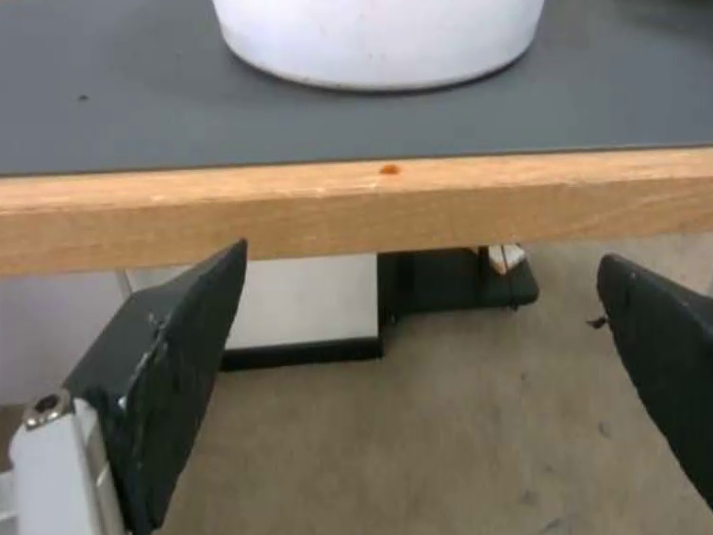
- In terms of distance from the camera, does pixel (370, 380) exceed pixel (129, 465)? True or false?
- true
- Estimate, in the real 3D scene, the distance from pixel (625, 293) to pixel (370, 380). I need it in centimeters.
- 101.0 cm
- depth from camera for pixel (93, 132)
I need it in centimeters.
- 19.6 cm
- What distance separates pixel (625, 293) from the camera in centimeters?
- 10.7 cm
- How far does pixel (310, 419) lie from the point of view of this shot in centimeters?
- 103.9 cm
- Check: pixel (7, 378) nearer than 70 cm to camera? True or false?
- false
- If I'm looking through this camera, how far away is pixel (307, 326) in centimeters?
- 112.7 cm
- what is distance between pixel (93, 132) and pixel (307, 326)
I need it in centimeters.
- 94.2 cm
